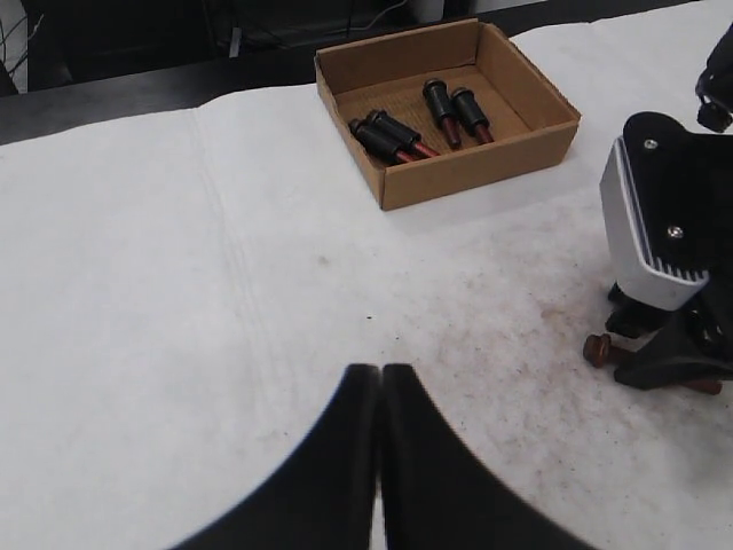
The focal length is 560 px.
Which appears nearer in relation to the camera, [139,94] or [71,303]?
[71,303]

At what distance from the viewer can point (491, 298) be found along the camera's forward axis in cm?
35.7

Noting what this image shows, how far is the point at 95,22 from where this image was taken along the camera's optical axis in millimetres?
1489

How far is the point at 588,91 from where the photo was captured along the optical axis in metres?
0.498

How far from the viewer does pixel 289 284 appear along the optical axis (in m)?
0.359

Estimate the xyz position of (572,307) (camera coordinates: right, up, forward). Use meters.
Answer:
(0.127, -0.036, 0.354)

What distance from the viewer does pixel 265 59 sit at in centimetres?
52.0

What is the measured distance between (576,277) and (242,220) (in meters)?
0.227

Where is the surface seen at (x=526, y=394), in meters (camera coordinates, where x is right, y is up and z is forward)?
(0.088, -0.080, 0.316)

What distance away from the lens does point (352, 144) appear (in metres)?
0.417

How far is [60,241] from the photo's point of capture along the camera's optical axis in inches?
14.87

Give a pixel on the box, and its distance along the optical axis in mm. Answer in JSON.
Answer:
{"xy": [481, 172], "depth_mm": 408}

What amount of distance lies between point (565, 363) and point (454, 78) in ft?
0.925

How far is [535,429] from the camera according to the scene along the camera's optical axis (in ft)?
0.996

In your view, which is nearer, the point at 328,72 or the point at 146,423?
the point at 146,423

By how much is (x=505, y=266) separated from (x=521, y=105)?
6.42 inches

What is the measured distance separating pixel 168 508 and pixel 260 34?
1.725 m

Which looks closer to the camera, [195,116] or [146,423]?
[146,423]
